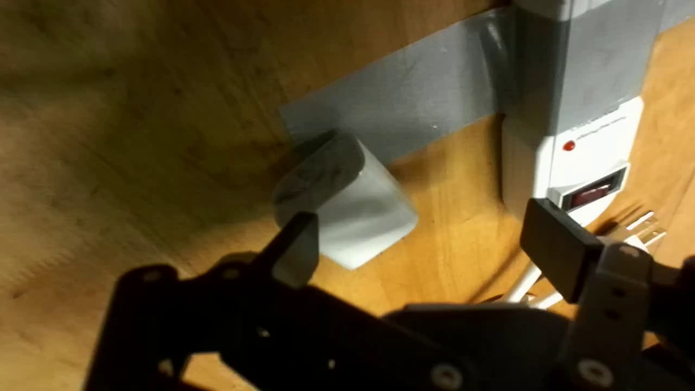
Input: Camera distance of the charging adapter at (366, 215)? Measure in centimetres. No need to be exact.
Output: 15 cm
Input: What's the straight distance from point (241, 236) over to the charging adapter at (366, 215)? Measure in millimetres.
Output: 60 mm
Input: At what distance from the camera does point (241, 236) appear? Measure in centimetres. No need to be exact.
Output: 18 cm
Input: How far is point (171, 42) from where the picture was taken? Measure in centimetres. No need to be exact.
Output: 12 cm
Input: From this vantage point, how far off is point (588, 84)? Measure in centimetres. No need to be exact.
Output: 15 cm
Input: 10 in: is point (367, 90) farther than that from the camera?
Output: no
